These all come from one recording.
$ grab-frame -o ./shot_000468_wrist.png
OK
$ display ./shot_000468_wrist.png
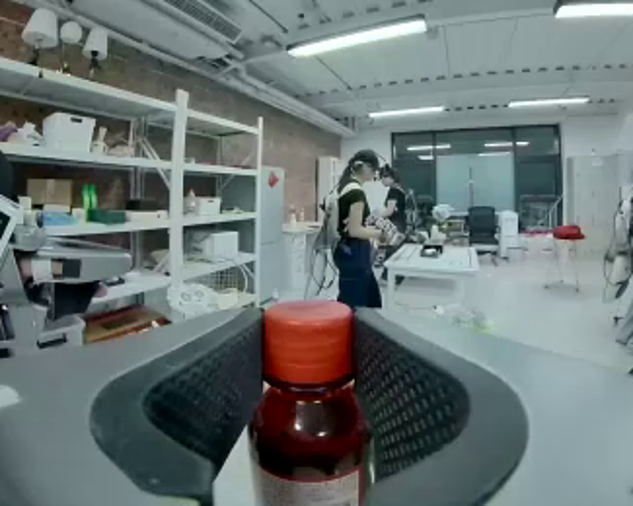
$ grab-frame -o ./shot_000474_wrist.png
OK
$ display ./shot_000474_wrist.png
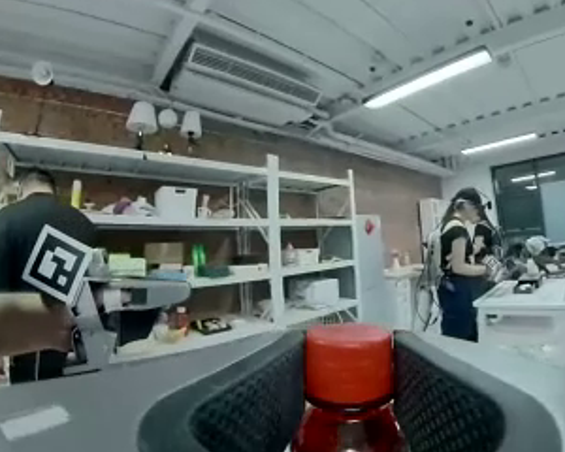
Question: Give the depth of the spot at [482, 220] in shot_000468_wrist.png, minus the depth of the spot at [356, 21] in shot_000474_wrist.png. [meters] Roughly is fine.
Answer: 2.9 metres.

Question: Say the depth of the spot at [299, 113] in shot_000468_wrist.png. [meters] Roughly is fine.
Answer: 4.1 metres.

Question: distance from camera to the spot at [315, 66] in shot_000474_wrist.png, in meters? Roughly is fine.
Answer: 2.3 metres.

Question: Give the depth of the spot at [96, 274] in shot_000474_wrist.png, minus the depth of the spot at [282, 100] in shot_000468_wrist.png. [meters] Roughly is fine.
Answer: -3.1 metres.

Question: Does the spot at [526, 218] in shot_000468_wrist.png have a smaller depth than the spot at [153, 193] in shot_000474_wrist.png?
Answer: No.

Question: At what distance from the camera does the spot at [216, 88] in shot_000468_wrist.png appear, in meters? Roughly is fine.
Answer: 2.9 metres.

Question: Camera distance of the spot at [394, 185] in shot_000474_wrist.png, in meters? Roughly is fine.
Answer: 4.5 metres.

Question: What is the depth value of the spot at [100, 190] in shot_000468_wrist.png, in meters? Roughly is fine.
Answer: 2.0 metres.

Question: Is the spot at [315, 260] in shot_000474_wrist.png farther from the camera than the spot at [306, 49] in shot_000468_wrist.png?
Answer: Yes.

